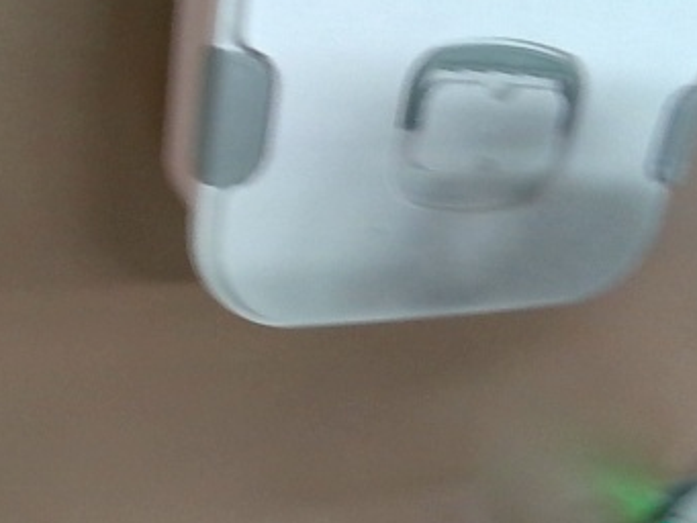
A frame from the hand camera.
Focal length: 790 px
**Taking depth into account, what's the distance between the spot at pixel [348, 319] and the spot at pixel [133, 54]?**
Roughly 217mm.

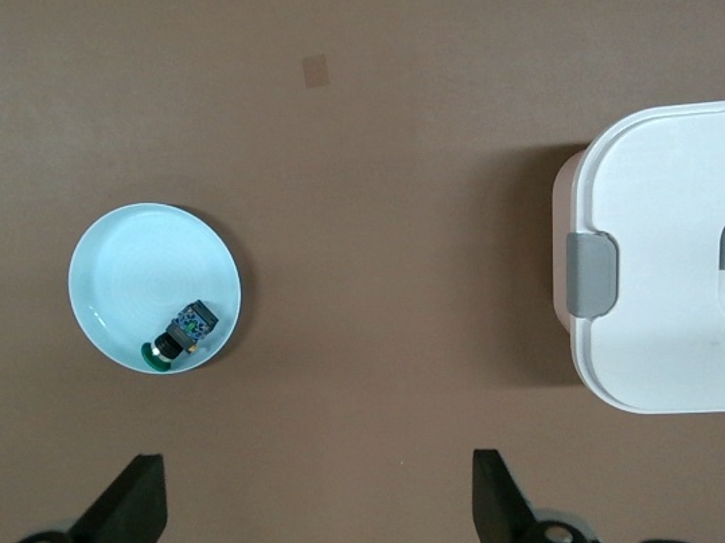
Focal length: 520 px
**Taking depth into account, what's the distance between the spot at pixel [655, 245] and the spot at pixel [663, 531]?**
Roughly 403mm.

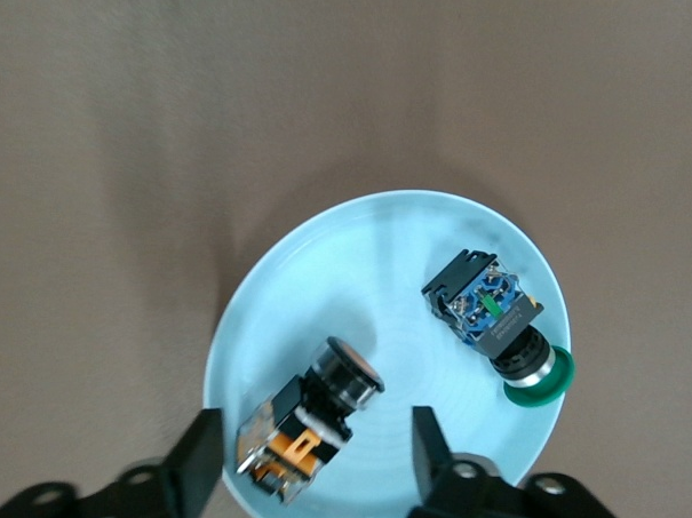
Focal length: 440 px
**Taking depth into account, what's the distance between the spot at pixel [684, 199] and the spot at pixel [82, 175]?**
Roughly 320mm.

